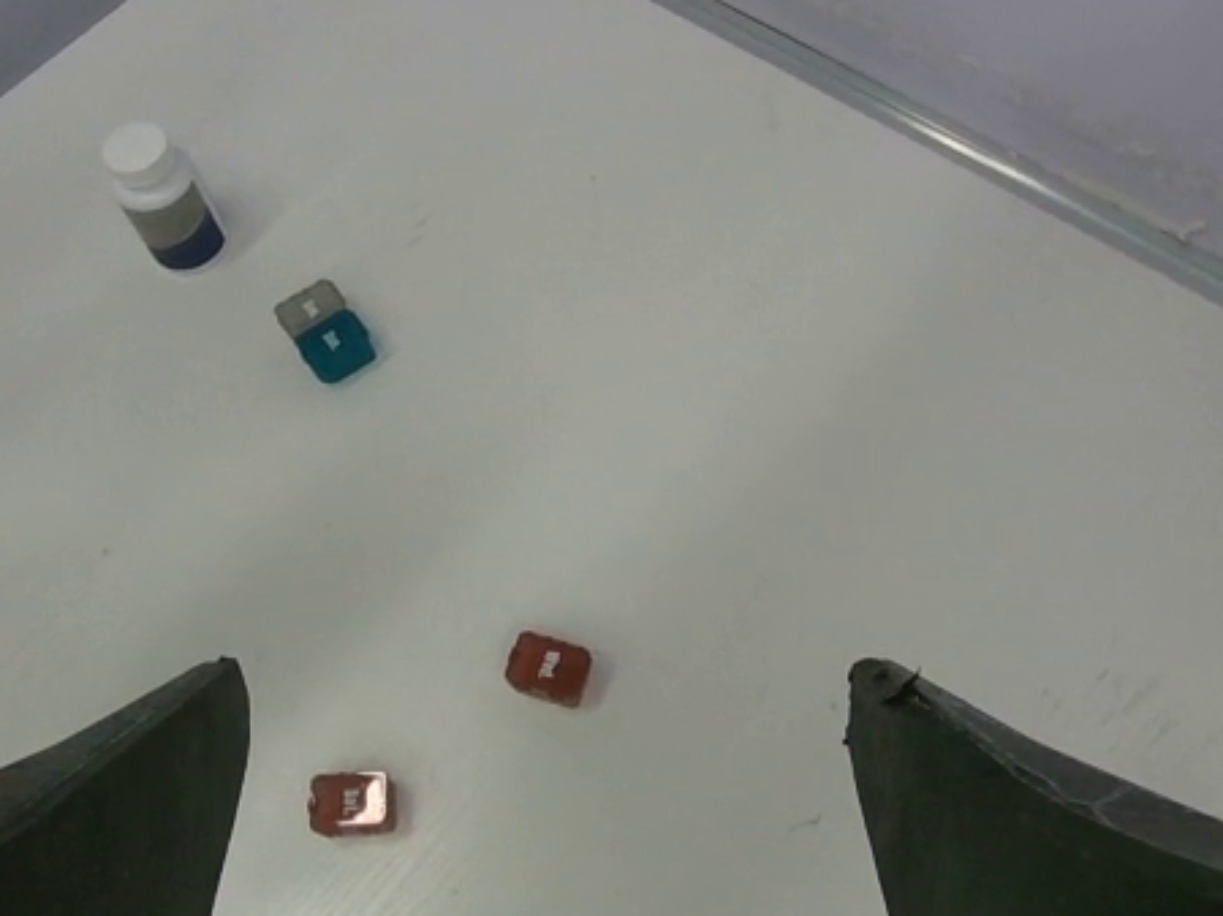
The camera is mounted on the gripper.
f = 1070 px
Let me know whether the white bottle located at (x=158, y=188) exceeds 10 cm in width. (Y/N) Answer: N
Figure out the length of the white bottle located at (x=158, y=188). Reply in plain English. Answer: 9.2 cm.
